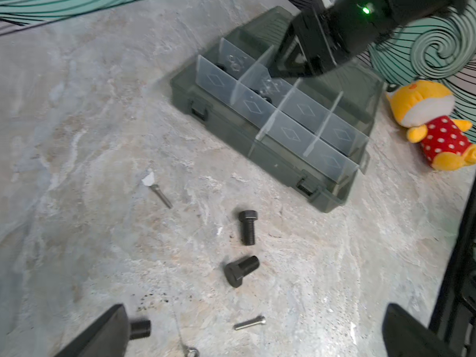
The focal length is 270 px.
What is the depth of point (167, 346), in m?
0.27
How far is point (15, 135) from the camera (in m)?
0.33
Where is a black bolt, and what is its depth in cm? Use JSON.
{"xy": [241, 268], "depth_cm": 31.4}
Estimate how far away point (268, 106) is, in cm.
40.5
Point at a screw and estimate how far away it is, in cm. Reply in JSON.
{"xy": [259, 320], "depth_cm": 30.4}
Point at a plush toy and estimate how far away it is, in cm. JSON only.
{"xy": [423, 102], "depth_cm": 50.8}
